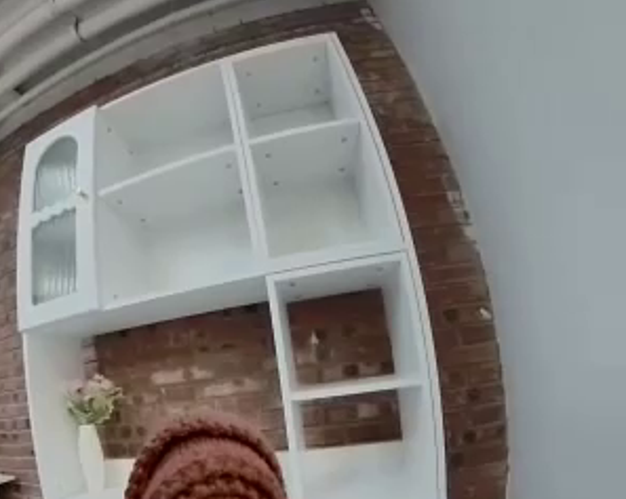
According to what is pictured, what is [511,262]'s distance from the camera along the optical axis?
2.825 ft

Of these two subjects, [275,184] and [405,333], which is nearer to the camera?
[405,333]

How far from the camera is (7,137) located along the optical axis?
136.2 cm

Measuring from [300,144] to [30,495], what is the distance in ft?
5.428

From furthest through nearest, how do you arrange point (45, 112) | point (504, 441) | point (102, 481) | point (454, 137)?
point (45, 112) > point (454, 137) > point (504, 441) > point (102, 481)

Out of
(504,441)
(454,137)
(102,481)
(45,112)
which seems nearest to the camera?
(102,481)

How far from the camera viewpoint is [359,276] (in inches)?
29.09

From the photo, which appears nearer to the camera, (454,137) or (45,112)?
(454,137)

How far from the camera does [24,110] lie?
4.371ft

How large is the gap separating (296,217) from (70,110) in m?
1.339

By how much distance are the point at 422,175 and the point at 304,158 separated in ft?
1.418

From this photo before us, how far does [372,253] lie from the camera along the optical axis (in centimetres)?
67.3

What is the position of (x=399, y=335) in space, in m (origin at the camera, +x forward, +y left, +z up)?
(0.741, -0.207, -0.191)

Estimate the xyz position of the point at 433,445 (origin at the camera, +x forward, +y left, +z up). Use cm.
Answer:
(54.9, -25.6, -35.9)

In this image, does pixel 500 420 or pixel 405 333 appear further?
pixel 500 420

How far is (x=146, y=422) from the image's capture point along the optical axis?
0.830 m

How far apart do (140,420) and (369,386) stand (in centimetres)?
77.1

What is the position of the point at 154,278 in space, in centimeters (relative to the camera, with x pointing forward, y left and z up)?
(91.5, 48.3, -7.1)

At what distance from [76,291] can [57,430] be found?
0.437 m

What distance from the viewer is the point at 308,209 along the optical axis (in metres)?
0.983

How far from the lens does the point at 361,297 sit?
96.0 centimetres

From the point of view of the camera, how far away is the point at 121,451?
2.592 ft

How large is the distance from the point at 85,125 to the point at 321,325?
3.075 ft
